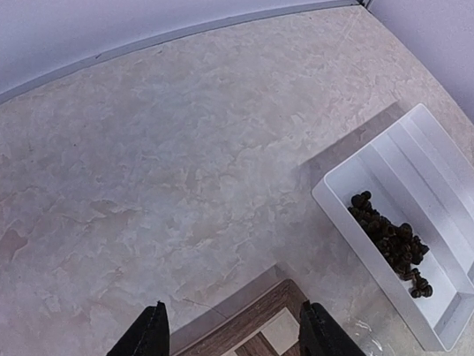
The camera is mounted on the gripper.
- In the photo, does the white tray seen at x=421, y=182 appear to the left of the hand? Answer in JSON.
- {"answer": false}
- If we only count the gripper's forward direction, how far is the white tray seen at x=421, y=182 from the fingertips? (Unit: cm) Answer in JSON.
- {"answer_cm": 28.1}
